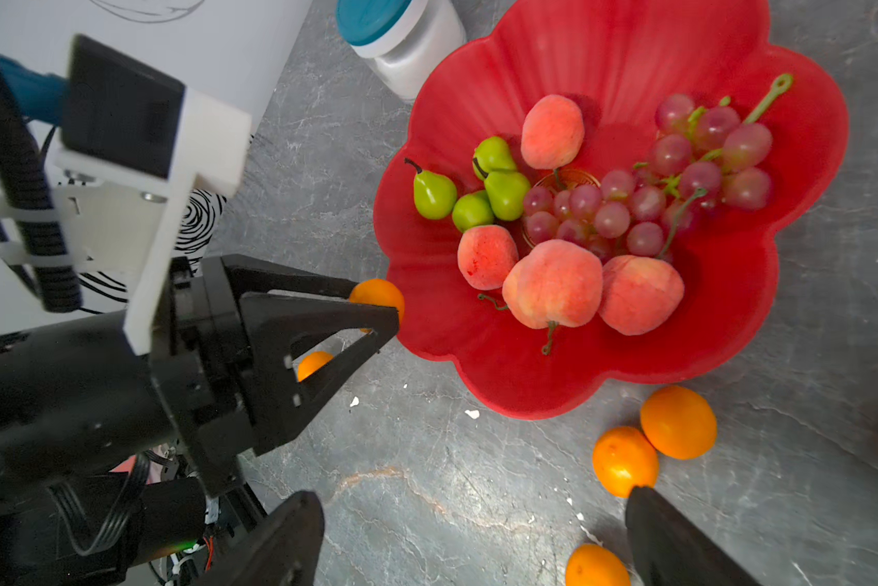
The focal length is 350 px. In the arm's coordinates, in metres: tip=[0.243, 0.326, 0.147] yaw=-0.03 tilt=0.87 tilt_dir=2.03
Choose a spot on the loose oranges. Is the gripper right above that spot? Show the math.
Loose oranges: pixel (624, 461)
Where the gripper would land: (579, 453)
Offset right in the image ≈ 0.029 m
Offset up in the image ≈ 0.000 m
Image right, in the arm's axes = (cos(yaw), sin(yaw)) = (cos(-0.03), sin(-0.03)) = (1.000, -0.030)
Image up, in the arm's axes = (-sin(yaw), cos(yaw)) = (0.030, 1.000)
Move = offset right × image right + offset up × image up = 0.029 × (1.000, -0.030) + 0.000 × (0.030, 1.000) = (0.029, -0.001) m
New position = tip + move = (0.243, 0.326) + (0.029, -0.001) = (0.272, 0.325) m
Distance to move = √(0.029² + (-0.001)²) = 0.029 m
Lined up (within 0.02 m)? 0.029 ≥ 0.02, so no
